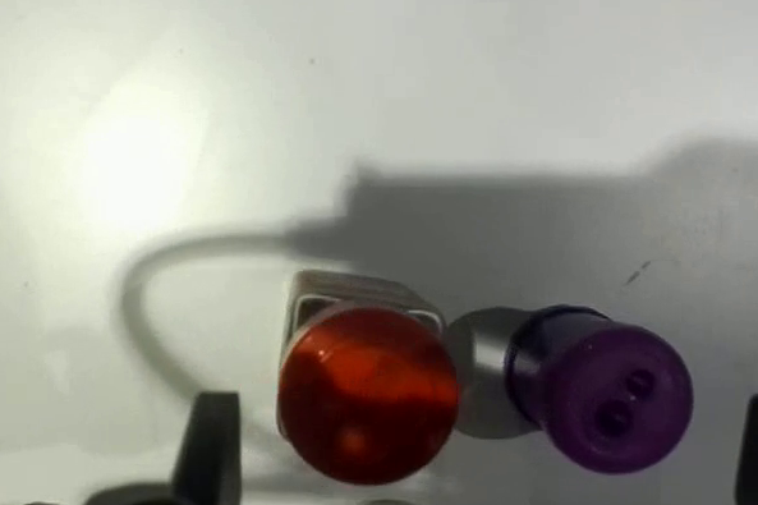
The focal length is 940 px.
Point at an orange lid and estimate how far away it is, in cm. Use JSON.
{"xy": [367, 372], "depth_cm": 21.8}
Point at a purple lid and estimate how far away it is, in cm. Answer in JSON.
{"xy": [600, 385], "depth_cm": 27.4}
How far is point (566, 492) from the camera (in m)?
0.34
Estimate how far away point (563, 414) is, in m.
0.28
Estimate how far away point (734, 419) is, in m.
0.34
